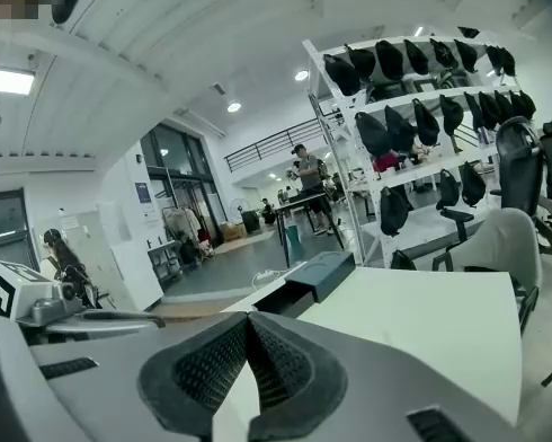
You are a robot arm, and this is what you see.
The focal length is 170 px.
Question: Find the distance between the spot at 180,175 and the camera. [metres]
Answer: Roughly 4.41 meters.

Question: State how much farther from the camera the spot at 257,78 is than the spot at 154,140. [metres]
Answer: Roughly 0.84 meters.

Question: Which of the spot at 225,157 and the spot at 176,298 is at the greater distance from the camera?
Answer: The spot at 225,157.

Question: In this picture, how far from the camera is the spot at 179,305 in metres?
Answer: Roughly 1.98 meters.

Question: How much distance separates the camera from the spot at 106,126 in metres?
Answer: Roughly 1.43 meters.

